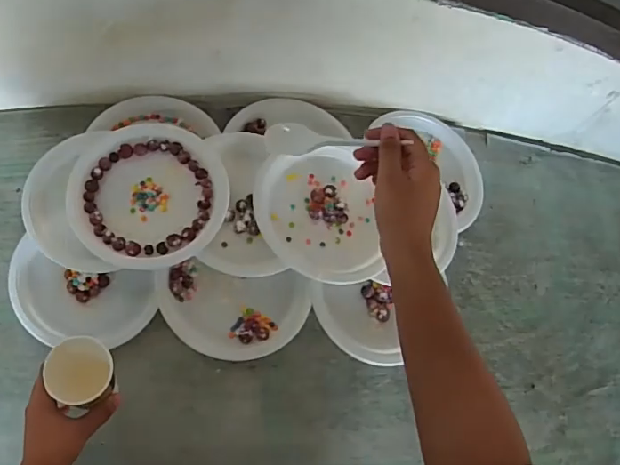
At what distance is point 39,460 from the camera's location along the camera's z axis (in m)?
0.460

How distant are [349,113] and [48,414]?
64.9 cm

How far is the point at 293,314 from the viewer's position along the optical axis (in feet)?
2.381

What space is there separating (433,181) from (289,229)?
0.279 metres

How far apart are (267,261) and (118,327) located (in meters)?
0.213

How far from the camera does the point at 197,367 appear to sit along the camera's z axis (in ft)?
2.221

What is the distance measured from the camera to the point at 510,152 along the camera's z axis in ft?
3.145

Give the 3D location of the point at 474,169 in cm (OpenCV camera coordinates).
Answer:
(28.4, -11.3, 89.5)

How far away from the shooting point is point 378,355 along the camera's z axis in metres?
0.746

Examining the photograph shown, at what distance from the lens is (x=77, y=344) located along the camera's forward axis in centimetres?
50.4

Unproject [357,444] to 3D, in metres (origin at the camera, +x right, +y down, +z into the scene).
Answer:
(0.076, 0.273, 0.697)

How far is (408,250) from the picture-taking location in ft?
1.546

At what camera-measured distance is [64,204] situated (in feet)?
2.189

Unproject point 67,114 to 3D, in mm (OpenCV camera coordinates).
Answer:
(-357, -193, 776)

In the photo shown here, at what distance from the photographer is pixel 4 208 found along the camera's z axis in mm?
693
